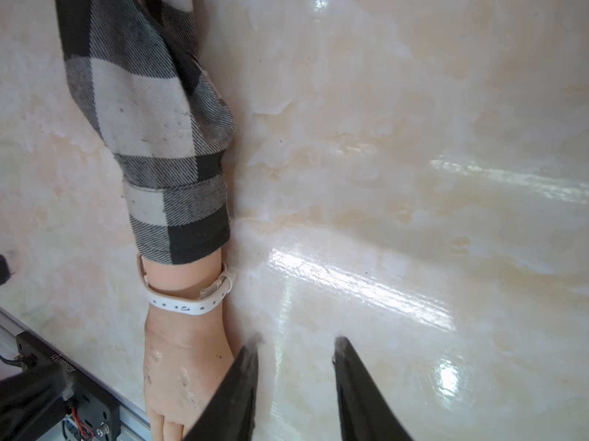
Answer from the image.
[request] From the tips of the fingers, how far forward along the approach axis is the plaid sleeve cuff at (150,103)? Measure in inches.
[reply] Roughly 2.1 in ahead of the tips.
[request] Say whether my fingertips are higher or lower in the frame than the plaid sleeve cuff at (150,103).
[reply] In the frame, the fingertips appear lower than the plaid sleeve cuff at (150,103).
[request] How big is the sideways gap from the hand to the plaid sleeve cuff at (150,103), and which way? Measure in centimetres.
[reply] About 6.2 cm to the left, I think.
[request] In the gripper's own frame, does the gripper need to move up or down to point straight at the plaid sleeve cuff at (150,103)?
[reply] It's up.
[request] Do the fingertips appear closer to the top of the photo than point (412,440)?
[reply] Yes.
